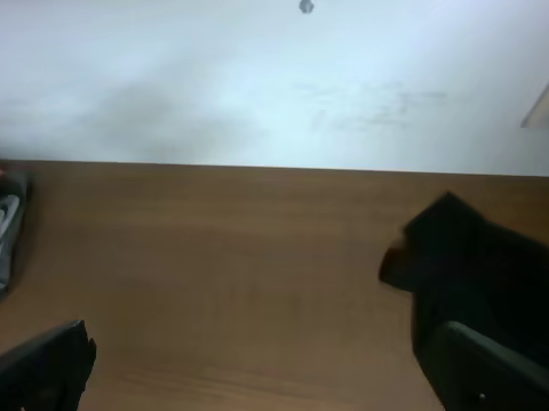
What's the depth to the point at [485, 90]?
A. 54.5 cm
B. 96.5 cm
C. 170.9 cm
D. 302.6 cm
A. 54.5 cm
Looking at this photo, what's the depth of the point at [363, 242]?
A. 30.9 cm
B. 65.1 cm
B. 65.1 cm
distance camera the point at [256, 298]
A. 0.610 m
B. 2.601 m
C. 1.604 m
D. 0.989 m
A. 0.610 m
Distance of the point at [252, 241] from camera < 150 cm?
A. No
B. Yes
B. Yes
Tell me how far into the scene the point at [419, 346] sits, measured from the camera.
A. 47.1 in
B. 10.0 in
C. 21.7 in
C. 21.7 in
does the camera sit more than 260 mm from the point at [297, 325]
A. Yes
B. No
A. Yes
